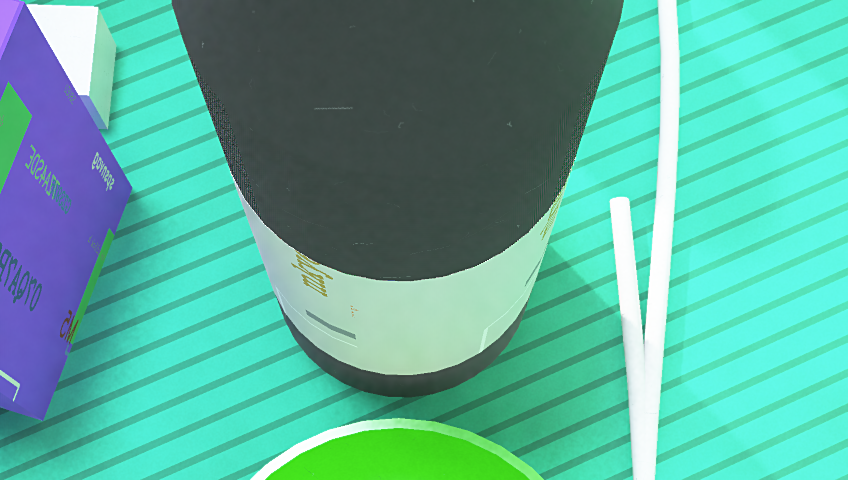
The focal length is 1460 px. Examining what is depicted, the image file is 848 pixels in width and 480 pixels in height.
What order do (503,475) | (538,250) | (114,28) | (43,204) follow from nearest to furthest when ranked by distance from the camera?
(538,250), (43,204), (503,475), (114,28)

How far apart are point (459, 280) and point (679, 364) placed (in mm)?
167

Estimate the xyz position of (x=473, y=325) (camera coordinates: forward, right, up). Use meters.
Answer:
(0.408, 0.014, -0.024)

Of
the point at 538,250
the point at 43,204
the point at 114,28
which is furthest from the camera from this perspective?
the point at 114,28

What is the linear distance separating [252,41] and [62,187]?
0.20 meters

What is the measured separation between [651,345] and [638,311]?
1.2cm

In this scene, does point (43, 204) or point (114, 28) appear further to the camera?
point (114, 28)

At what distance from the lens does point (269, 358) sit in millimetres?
494

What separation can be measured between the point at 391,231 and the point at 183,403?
8.20 inches

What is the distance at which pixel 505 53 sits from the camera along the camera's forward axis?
0.832 feet

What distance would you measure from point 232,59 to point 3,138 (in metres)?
0.14

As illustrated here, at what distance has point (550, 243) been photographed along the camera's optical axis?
50.6cm

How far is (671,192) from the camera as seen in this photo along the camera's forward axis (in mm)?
505

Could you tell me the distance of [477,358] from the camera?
0.46m

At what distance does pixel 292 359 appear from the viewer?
0.49 metres

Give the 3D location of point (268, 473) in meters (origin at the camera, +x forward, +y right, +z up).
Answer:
(0.448, -0.048, -0.072)

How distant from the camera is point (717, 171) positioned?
51.4 centimetres

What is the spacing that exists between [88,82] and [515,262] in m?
0.19

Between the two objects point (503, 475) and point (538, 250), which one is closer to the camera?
point (538, 250)

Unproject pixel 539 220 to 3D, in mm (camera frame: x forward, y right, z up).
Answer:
(346, 27, 5)

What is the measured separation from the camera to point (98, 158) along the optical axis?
46.2cm

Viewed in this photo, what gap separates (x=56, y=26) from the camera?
1.615ft
